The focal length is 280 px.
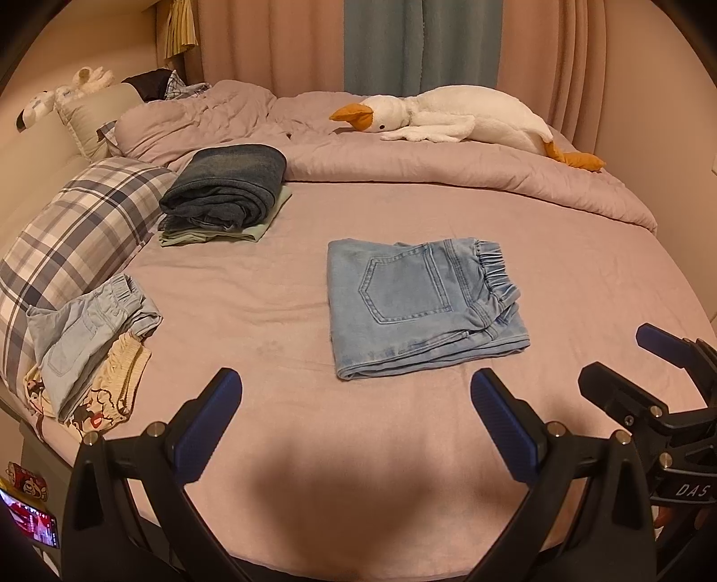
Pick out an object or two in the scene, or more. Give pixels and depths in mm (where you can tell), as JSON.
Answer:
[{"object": "white plush goose", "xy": [457, 118], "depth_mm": 607}, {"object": "pale green folded garment", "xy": [264, 226], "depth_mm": 443}, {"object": "plaid pillow", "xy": [80, 233]}, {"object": "light blue pants", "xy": [421, 304], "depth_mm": 304}, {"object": "pink bed sheet", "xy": [560, 250], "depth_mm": 410}, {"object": "lilac duvet", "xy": [448, 161], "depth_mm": 536}]

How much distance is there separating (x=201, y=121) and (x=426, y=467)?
1.004 metres

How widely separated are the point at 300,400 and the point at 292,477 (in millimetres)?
78

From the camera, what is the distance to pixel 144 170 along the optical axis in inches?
17.28

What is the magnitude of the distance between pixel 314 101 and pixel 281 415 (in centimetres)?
108.0

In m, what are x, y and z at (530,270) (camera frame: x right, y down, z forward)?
(0.271, -0.034, 0.373)

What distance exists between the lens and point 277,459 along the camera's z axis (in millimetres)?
203

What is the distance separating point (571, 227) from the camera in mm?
466

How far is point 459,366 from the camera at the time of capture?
26.9 centimetres

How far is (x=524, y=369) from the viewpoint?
0.259 metres

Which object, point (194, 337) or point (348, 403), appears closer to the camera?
point (348, 403)

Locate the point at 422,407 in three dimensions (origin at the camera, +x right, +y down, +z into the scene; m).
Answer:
(0.060, 0.109, 0.239)

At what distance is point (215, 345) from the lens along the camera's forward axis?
0.287m

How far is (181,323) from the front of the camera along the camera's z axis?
30.7 centimetres

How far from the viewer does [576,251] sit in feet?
1.343

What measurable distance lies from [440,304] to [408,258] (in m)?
0.072

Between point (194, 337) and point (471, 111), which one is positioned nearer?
point (194, 337)

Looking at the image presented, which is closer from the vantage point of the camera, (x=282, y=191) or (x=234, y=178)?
(x=234, y=178)
